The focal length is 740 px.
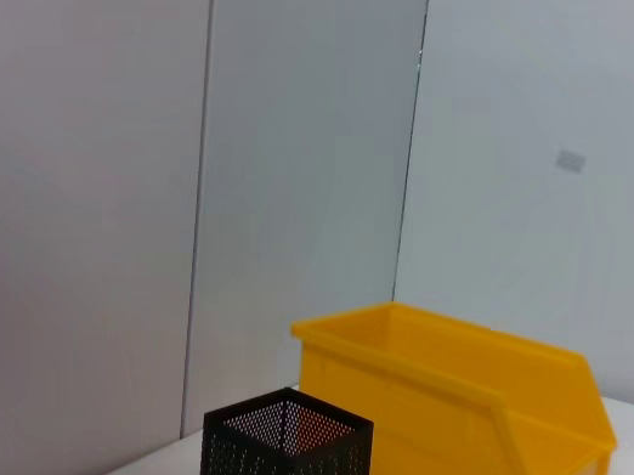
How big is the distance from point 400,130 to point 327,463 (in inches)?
23.55

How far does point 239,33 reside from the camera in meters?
0.64

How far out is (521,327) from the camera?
3.038ft

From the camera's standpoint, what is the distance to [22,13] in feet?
1.51

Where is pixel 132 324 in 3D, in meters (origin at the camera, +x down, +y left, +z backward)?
(0.068, 0.143, -0.581)

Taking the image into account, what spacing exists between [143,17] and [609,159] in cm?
56.9

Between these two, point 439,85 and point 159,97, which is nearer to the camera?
point 159,97

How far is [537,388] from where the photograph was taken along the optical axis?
0.60 m

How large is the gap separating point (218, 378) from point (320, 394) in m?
0.14

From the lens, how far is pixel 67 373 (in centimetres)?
53.7

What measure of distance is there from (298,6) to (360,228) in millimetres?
283

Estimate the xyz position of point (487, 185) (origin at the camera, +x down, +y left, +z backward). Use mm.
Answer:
(-66, -215, -928)

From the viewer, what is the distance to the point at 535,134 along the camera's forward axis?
896mm

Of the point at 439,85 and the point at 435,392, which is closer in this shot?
the point at 435,392

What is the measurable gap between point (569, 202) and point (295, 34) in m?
0.40

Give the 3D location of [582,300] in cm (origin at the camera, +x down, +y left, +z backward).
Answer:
(7.6, -31.9, -89.0)

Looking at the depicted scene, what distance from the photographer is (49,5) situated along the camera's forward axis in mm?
475

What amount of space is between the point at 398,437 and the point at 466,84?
0.53 meters

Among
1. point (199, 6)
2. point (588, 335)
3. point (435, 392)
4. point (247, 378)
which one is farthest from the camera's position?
point (588, 335)

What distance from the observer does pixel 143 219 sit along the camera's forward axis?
0.57 meters

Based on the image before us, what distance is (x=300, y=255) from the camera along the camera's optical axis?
2.531ft

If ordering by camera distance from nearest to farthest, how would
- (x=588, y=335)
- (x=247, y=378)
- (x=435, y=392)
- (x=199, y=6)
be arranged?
(x=435, y=392) → (x=199, y=6) → (x=247, y=378) → (x=588, y=335)

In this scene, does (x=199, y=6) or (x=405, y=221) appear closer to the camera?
(x=199, y=6)
